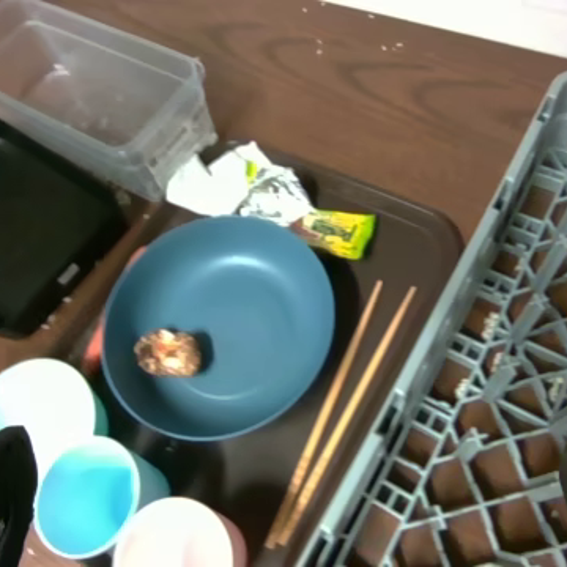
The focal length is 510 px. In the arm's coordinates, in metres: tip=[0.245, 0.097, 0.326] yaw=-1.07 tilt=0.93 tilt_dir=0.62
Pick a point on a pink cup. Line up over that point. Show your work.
Pink cup: at (175, 534)
Going straight down, the gripper lands at: (374, 532)
Gap right in the image: about -0.123 m
Gap up in the image: about -0.004 m
Image right, in the arm's axes = (cos(yaw), sin(yaw)) = (cos(-1.07), sin(-1.07)) = (0.480, -0.877)
Image up, in the arm's axes = (-sin(yaw), cos(yaw)) = (0.877, 0.480)
Move = gap right * image right + gap up * image up = -0.123 * (0.480, -0.877) + (-0.004) * (0.877, 0.480) = (-0.063, 0.106) m
Goal = tip + move = (0.245, 0.097) + (-0.063, 0.106) = (0.182, 0.203) m
Distance to move = sqrt((-0.063)^2 + 0.106^2) = 0.123 m
Lined up before the move (within 0.02 m)? 0.123 >= 0.02, so no
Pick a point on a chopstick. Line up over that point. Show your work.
Chopstick: at (372, 301)
Going straight down, the gripper lands at: (374, 532)
Gap right in the image: about 0.009 m
Gap up in the image: about 0.188 m
Image right, in the arm's axes = (cos(yaw), sin(yaw)) = (cos(-1.07), sin(-1.07)) = (0.480, -0.877)
Image up, in the arm's axes = (-sin(yaw), cos(yaw)) = (0.877, 0.480)
Move = gap right * image right + gap up * image up = 0.009 * (0.480, -0.877) + 0.188 * (0.877, 0.480) = (0.169, 0.082) m
Goal = tip + move = (0.245, 0.097) + (0.169, 0.082) = (0.414, 0.179) m
Distance to move = sqrt(0.169^2 + 0.082^2) = 0.188 m
Lined up before the move (within 0.02 m)? 0.188 >= 0.02, so no
